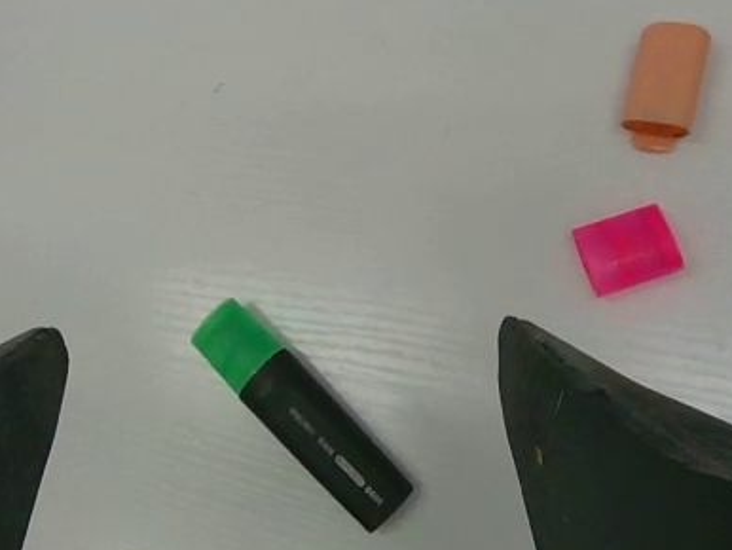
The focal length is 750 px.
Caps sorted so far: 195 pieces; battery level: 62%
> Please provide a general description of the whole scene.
A marker with a dark barrel and a green cap lies diagonally on a pale surface. A bright pink cap-like piece and an orange cylindrical piece rest separately towards the right. Two dark gripper fingers are visible at the lower left and lower right.
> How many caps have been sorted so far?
A total of 195 pieces have been sorted so far.
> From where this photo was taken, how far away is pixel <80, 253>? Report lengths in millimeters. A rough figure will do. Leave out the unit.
343
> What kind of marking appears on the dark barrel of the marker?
Small, pale printed lettering
